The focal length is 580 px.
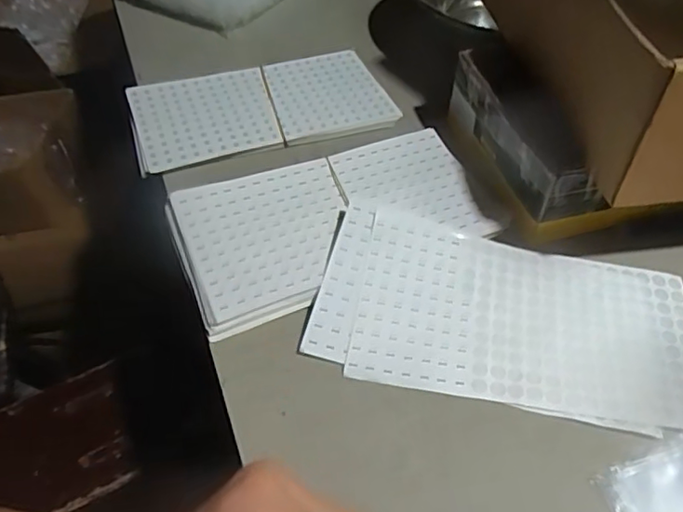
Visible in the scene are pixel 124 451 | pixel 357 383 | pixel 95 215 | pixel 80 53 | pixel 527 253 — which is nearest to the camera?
pixel 357 383

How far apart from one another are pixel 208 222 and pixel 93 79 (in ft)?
2.837

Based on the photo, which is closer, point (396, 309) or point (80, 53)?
point (396, 309)

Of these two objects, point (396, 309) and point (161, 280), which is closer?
point (396, 309)

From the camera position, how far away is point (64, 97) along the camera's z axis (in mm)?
1158

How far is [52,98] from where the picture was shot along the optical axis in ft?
3.805

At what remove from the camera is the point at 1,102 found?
3.900 feet

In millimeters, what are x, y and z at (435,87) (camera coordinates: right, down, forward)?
(95, -169, 579)

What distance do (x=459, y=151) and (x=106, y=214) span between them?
744 mm

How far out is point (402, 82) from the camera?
609 millimetres

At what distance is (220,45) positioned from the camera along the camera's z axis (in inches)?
27.98

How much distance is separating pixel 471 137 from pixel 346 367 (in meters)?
0.245

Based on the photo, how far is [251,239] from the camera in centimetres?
43.4

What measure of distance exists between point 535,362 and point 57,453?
544 mm

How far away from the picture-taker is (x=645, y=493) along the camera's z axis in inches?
12.65

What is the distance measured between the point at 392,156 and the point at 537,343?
0.664 feet

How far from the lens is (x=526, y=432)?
1.136ft

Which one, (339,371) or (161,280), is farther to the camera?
(161,280)

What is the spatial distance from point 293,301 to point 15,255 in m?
0.835

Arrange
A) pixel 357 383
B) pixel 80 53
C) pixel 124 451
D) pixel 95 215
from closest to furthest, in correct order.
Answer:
pixel 357 383, pixel 124 451, pixel 95 215, pixel 80 53

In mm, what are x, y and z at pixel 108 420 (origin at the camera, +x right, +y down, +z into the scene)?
(-268, 189, 679)

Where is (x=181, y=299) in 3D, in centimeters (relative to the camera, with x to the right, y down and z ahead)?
(-30.3, 8.2, 111.6)

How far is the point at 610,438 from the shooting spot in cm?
34.3
